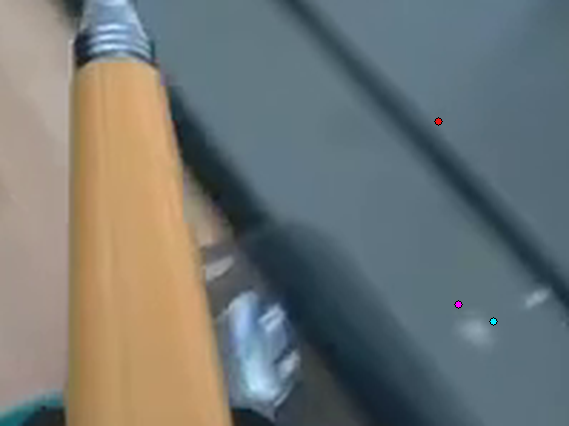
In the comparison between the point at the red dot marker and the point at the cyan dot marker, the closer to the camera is the point at the cyan dot marker.
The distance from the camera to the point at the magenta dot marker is 6 ft.
